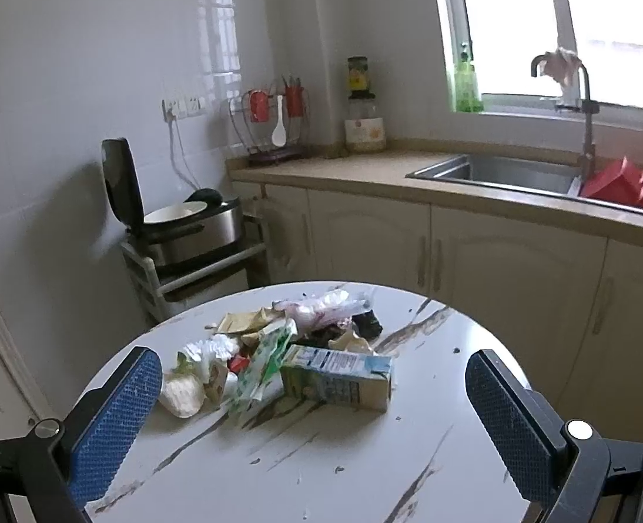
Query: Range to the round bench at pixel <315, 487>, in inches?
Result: 10.6 in
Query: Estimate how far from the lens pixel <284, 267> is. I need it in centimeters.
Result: 126.2 cm
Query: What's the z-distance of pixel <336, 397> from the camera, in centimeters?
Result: 35.8 cm
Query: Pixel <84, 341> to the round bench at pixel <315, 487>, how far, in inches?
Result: 43.8 in
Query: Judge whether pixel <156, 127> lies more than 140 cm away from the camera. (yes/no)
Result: No
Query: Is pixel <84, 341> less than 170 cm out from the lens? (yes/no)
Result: Yes
